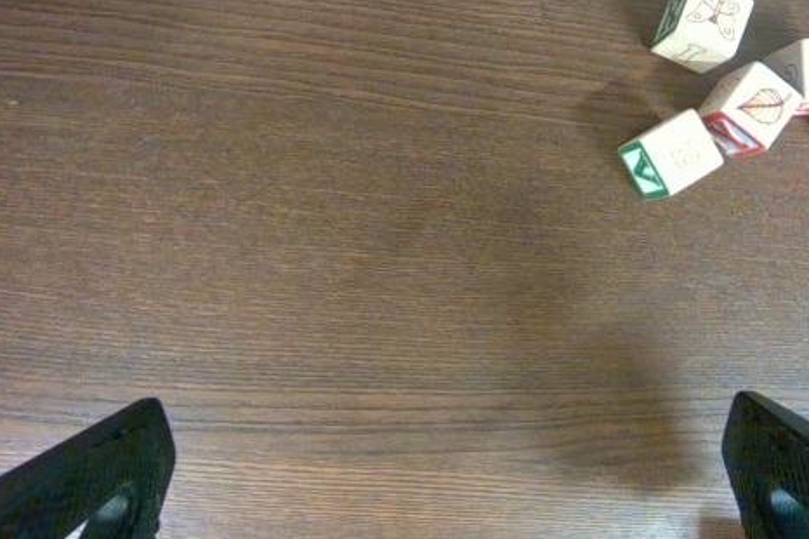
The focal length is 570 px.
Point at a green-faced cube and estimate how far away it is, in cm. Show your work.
Pixel: (672, 155)
Opposite edges: (632, 179), (708, 134)
Apparent span = sqrt((708 - 632)**2 + (179 - 134)**2) = 88 px
Real span ~ 3.9 cm
Distance = focal length * real span / apparent span = 570 * 3.9 / 88 = 25.3 cm
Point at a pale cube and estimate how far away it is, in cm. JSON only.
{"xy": [700, 32], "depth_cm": 25.9}
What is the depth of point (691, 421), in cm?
28.4
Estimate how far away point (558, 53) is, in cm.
28.5
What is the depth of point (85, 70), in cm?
26.7
